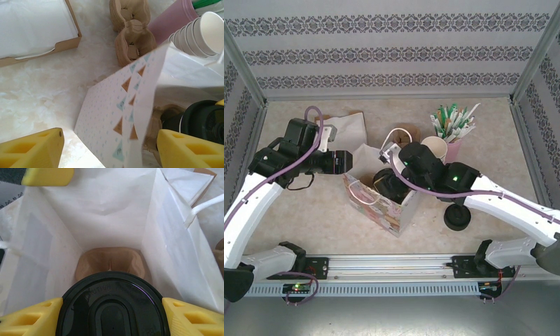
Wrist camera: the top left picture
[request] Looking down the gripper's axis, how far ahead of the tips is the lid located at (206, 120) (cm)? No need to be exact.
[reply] about 5 centimeters
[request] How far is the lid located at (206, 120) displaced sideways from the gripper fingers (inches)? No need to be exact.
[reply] 4 inches to the right
